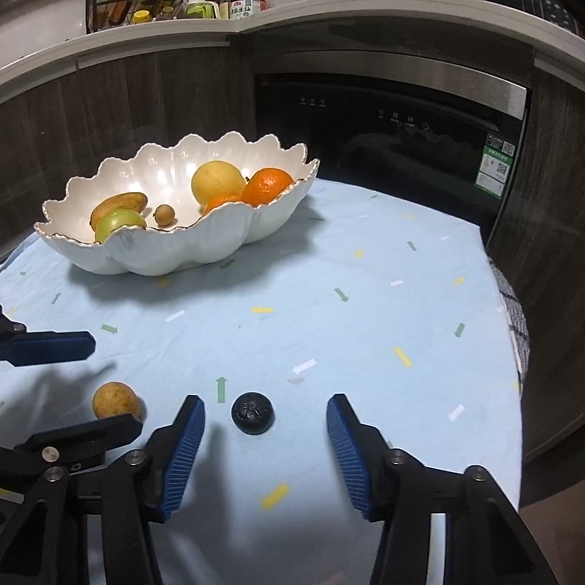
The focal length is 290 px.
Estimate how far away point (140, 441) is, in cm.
13.4
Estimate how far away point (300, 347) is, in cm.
17.4
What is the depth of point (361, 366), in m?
0.162
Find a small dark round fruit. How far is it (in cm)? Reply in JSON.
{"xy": [252, 413], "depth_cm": 13.5}
